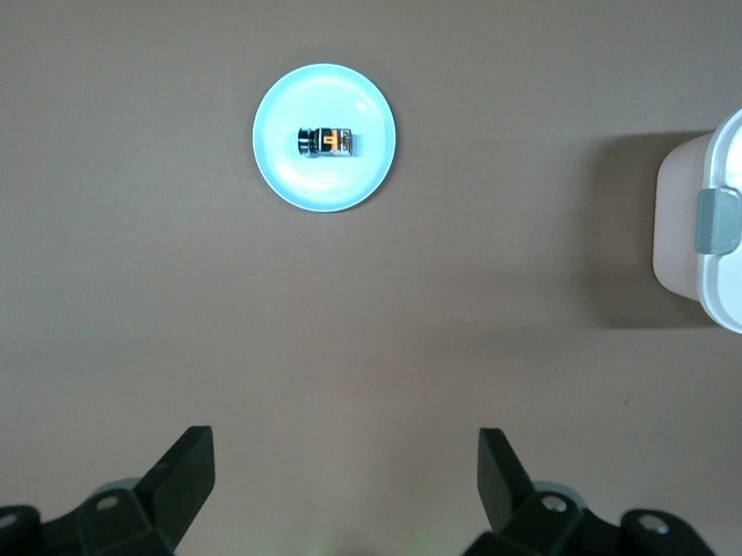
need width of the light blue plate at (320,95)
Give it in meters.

0.184 m

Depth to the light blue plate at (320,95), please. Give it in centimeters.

58.1 cm

